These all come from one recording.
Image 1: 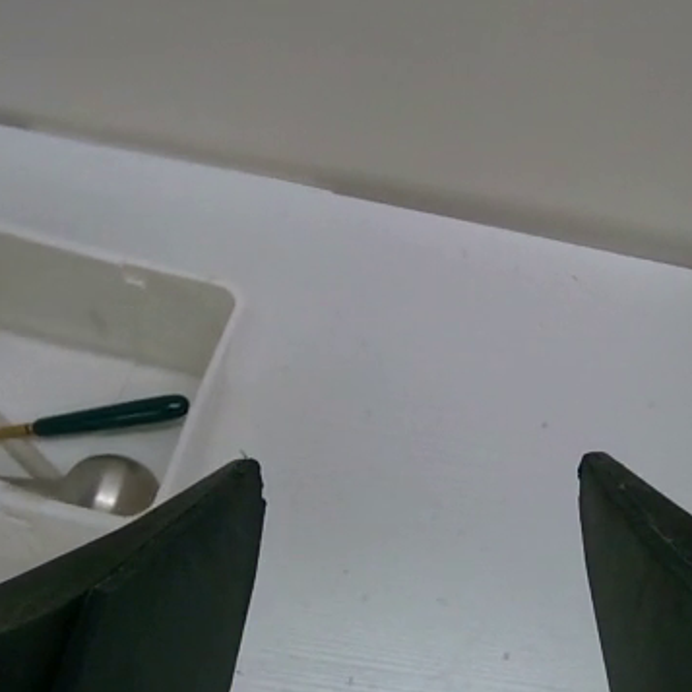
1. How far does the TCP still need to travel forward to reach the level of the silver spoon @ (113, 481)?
14.3 cm.
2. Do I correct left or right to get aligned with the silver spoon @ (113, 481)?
Left.
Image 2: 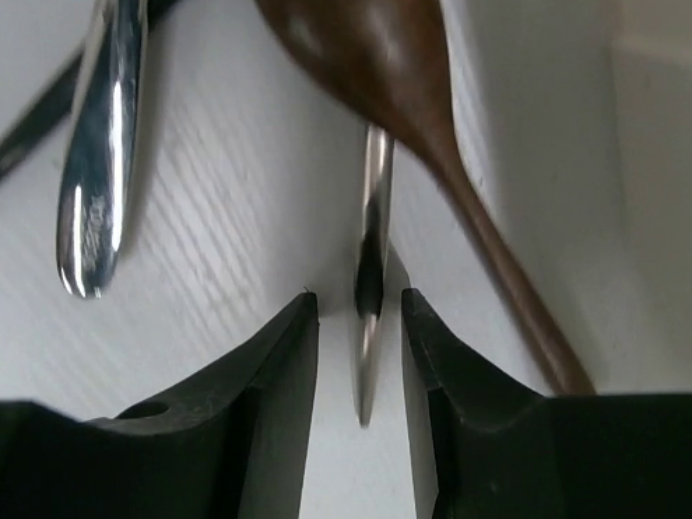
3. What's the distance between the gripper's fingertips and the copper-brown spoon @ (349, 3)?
7.7 cm.
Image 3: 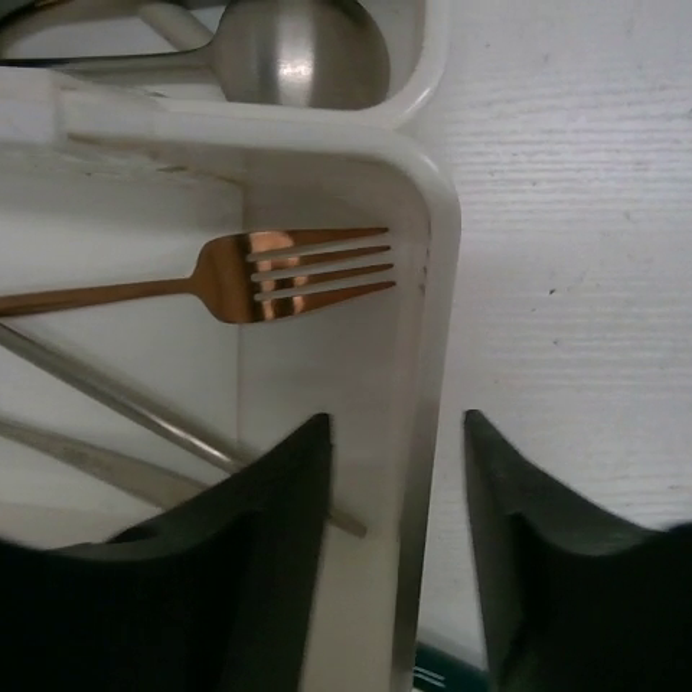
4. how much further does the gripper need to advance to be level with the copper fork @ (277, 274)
5.0 cm.
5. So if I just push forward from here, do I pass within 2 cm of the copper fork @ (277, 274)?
No.
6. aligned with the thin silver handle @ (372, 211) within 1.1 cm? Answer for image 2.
No.
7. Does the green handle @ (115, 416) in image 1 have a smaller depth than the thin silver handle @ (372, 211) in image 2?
No.
